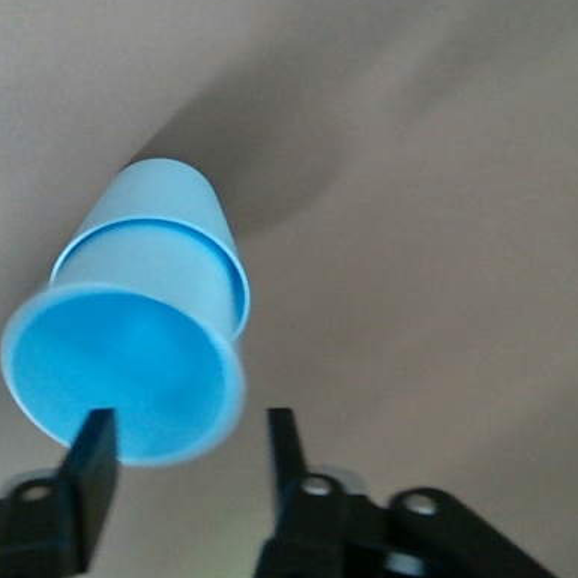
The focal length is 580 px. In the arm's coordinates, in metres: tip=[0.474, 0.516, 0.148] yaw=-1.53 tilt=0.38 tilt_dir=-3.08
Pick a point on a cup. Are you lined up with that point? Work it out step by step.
Cup: pixel (128, 311)
Spot straight below the gripper: (195, 364)
Error right in the picture ~ -0.025 m
Error up in the picture ~ 0.002 m
Picture right, in the arm's axes = (cos(yaw), sin(yaw)) = (cos(-1.53), sin(-1.53)) = (0.041, -0.999)
Picture up, in the arm's axes = (-sin(yaw), cos(yaw)) = (0.999, 0.041)
Move = error right * picture right + error up * picture up = -0.025 * (0.041, -0.999) + 0.002 * (0.999, 0.041) = (0.001, 0.025) m
Goal = tip + move = (0.474, 0.516) + (0.001, 0.025) = (0.475, 0.541) m
Length of the move = sqrt(0.001**2 + 0.025**2) = 0.025 m
Lined up (within 0.02 m)? 0.025 >= 0.02, so no
